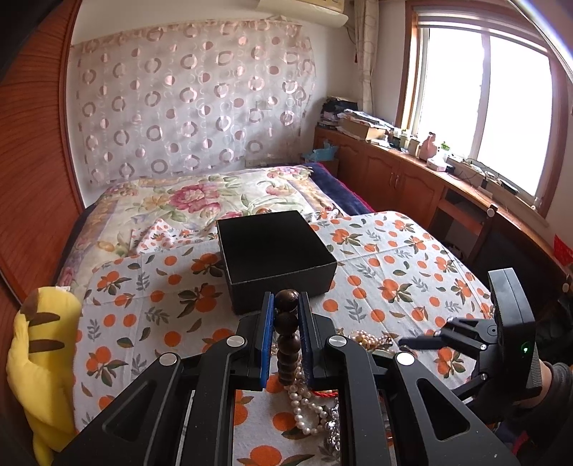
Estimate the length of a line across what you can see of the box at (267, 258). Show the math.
Actual size ≈ 14.4 cm
Edge pixels: (225, 268), (325, 246)
Size in the image = sqrt((325 - 225)^2 + (268 - 246)^2) = 102 px
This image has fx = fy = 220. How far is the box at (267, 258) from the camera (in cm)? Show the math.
Depth = focal length * actual size / size in the image = 220 * 14.4 / 102 = 31.1 cm
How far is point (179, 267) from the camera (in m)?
0.303
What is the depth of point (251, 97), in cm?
168.3
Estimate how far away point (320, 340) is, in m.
0.083
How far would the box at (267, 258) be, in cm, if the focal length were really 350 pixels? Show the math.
Depth = focal length * actual size / size in the image = 350 * 14.4 / 102 = 49.4 cm
